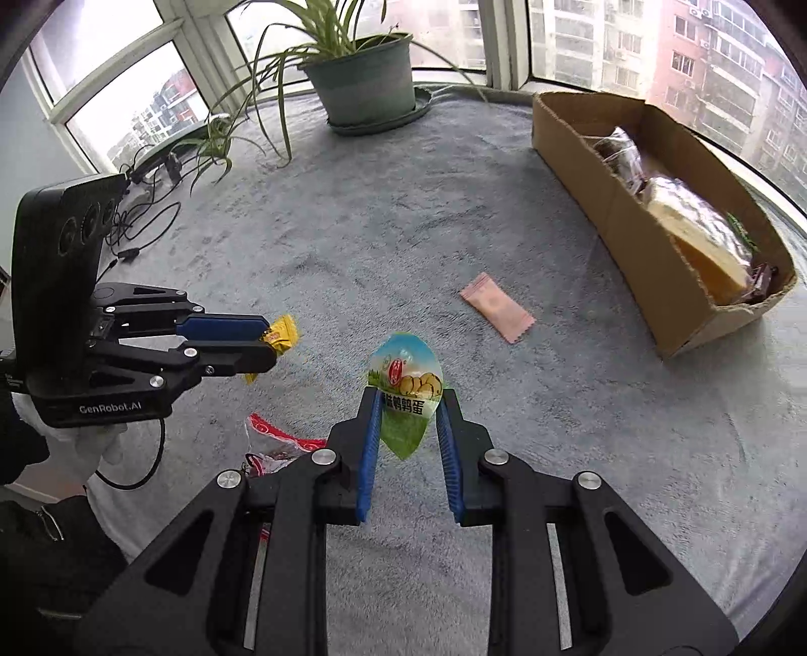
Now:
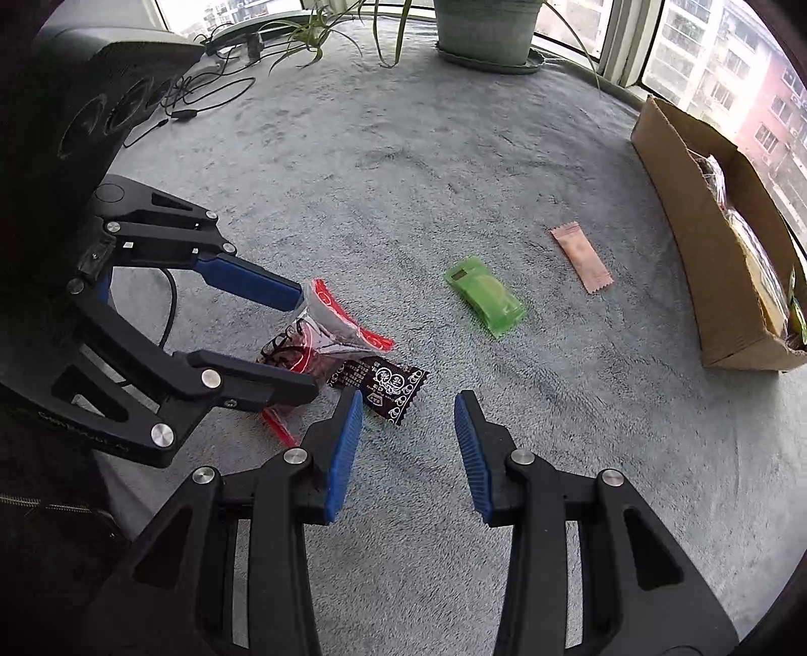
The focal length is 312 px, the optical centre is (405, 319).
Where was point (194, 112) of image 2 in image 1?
[136, 250]
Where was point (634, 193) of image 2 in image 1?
[545, 207]
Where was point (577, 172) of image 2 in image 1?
[479, 214]
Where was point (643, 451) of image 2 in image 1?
[610, 475]
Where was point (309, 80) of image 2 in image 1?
[224, 196]
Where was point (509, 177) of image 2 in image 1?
[411, 249]
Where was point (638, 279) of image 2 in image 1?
[565, 304]
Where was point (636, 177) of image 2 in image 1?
[545, 188]
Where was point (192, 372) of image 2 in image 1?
on the gripper
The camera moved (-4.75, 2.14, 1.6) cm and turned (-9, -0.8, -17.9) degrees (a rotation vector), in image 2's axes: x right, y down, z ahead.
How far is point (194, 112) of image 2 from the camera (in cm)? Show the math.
In image 1: (136, 250)
Lens distortion: too large to triangulate
Estimated depth ≈ 31.0 cm
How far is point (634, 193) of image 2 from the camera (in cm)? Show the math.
In image 1: (545, 207)
Lens distortion: too large to triangulate
Estimated depth ≈ 19.5 cm
